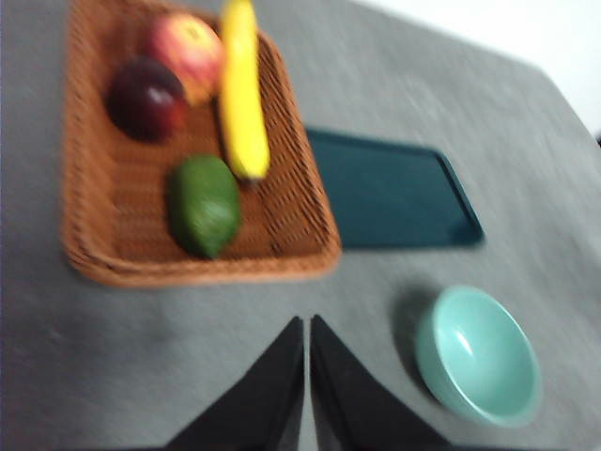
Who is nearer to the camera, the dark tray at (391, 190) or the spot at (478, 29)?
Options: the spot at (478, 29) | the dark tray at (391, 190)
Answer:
the dark tray at (391, 190)
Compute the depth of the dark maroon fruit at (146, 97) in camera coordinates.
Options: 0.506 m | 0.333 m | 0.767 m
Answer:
0.333 m
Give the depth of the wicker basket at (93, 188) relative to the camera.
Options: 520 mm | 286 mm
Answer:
286 mm
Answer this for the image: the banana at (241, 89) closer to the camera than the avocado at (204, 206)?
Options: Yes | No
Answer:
No
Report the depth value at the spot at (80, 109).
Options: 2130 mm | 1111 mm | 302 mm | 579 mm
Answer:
302 mm
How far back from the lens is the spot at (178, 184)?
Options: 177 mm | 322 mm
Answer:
322 mm
